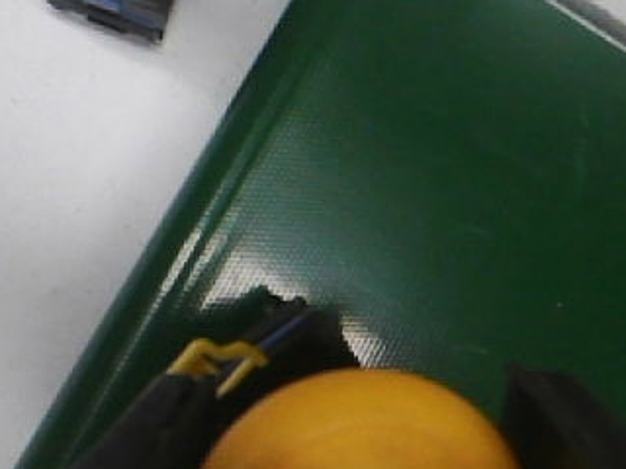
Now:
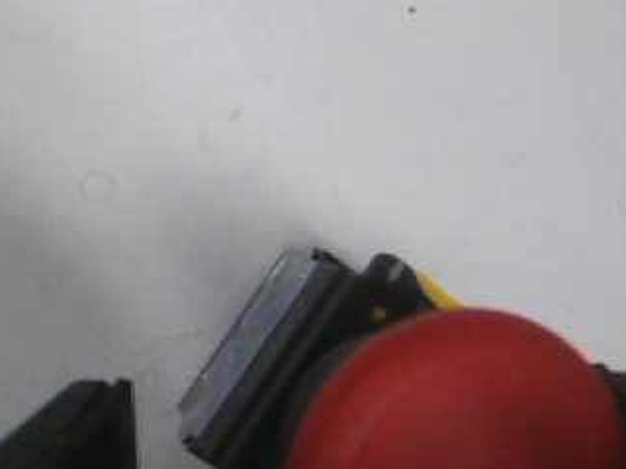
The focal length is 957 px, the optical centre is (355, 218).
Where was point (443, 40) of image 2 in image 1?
out of view
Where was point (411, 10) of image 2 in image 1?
out of view
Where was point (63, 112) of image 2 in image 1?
out of view
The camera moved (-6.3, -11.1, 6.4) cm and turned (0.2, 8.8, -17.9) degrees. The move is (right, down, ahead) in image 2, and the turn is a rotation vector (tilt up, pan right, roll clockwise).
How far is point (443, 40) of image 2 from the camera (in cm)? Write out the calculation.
Same point in image 1: out of view, so can't triangulate
Depth by eye ~ 17.8 cm
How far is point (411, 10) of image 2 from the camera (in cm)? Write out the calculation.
Same point in image 1: out of view, so can't triangulate
Depth by eye ~ 17.5 cm
